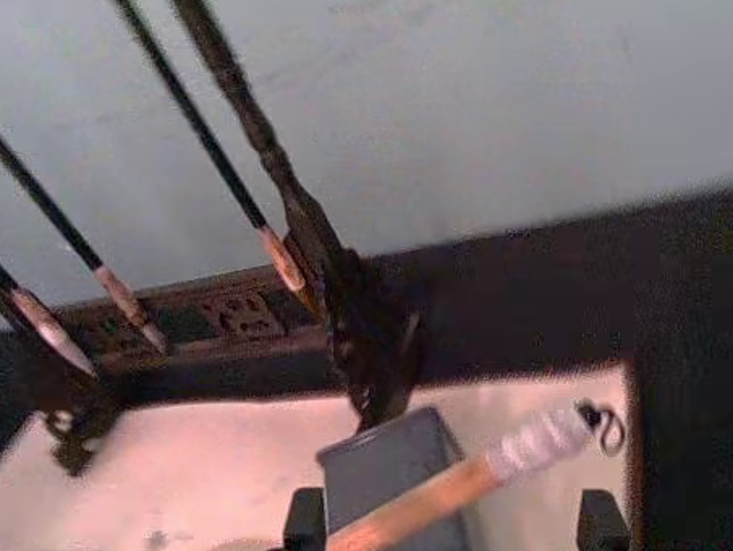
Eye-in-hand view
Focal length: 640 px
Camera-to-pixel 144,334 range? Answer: Roughly 0.401 m
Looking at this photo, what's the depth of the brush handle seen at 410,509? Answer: Roughly 0.212 m
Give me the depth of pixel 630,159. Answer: Roughly 0.411 m
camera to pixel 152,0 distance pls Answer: Roughly 0.449 m
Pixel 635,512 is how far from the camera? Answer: Roughly 0.255 m
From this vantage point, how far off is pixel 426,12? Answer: Roughly 0.395 m
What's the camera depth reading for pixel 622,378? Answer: Roughly 0.309 m
